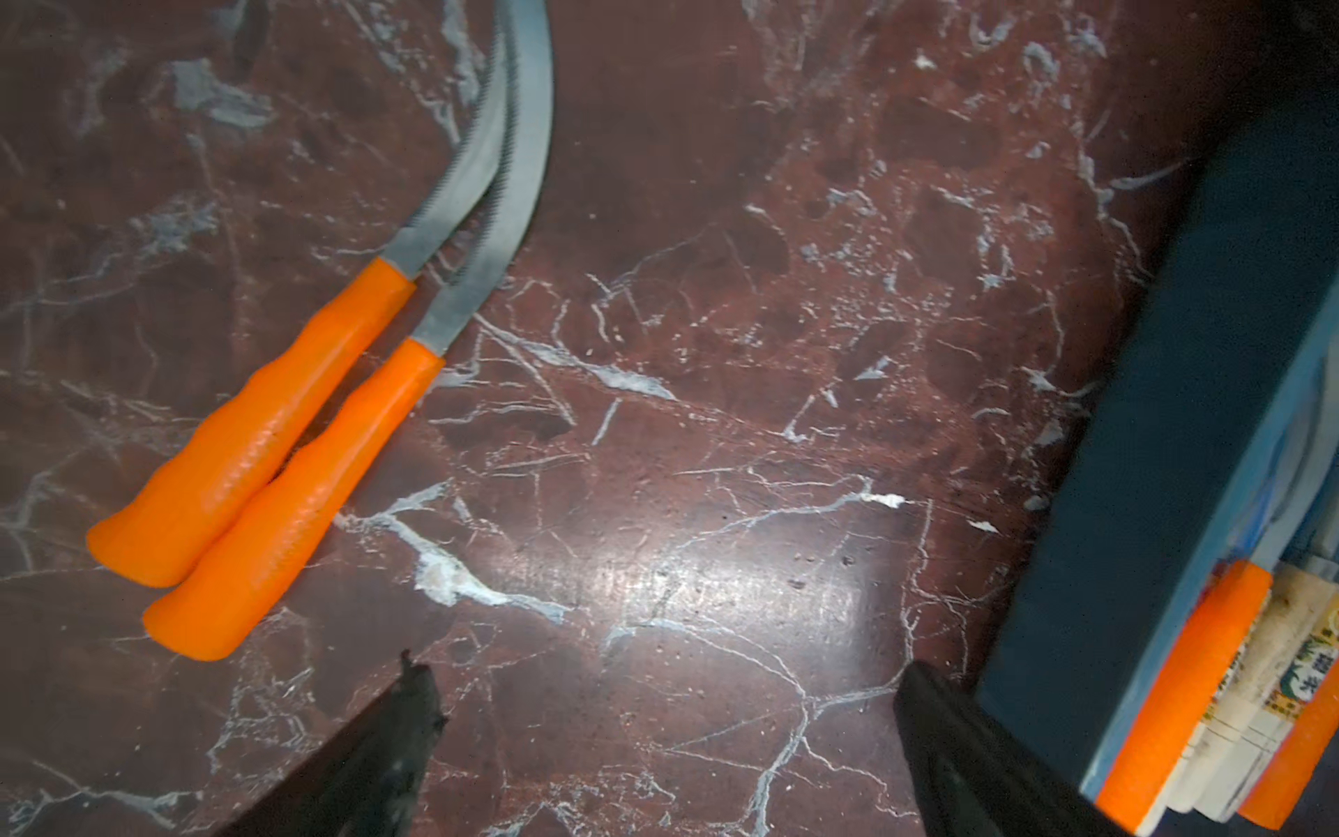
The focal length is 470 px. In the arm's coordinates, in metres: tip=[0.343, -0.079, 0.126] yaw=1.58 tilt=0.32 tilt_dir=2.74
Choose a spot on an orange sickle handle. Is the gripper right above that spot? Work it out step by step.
Orange sickle handle: pixel (1215, 632)
Where the gripper would land: (635, 494)
Offset right in the picture ~ 0.246 m
Offset up in the picture ~ -0.055 m
Picture right, in the arm's axes = (cos(yaw), sin(yaw)) = (cos(1.58), sin(1.58)) = (-0.009, 1.000)
Picture up, in the arm's axes = (-sin(yaw), cos(yaw)) = (-1.000, -0.009)
Move = offset right * picture right + offset up * picture up = 0.246 * (-0.009, 1.000) + (-0.055) * (-1.000, -0.009) = (0.053, 0.246) m
Goal = tip + move = (0.343, -0.079) + (0.053, 0.246) = (0.396, 0.167) m
Length of the move = sqrt(0.053**2 + 0.246**2) = 0.252 m
Lined up (within 0.02 m)? 0.252 >= 0.02, so no
